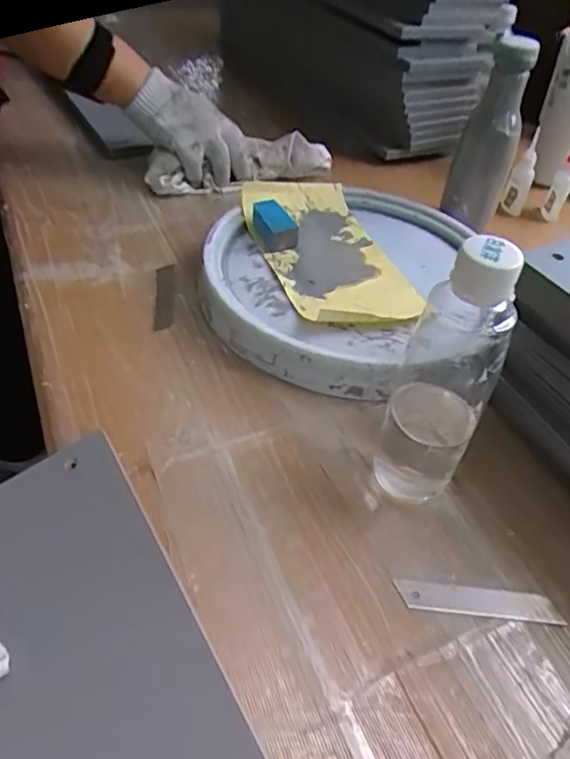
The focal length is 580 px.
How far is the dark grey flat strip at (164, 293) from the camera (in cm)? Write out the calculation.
Edge pixels: (167, 265), (163, 330)
True size ≈ 5.9 cm
Apparent size = sqrt((167 - 163)^2 + (330 - 265)^2) = 65 px
Distance = focal length * true size / apparent size = 580 * 5.9 / 65 = 52.6 cm
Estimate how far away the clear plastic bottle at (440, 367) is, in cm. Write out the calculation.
Edge pixels: (502, 237), (402, 501)
True size ≈ 17.2 cm
Apparent size = sqrt((502 - 402)^2 + (501 - 237)^2) = 282 px
Distance = focal length * true size / apparent size = 580 * 17.2 / 282 = 35.4 cm
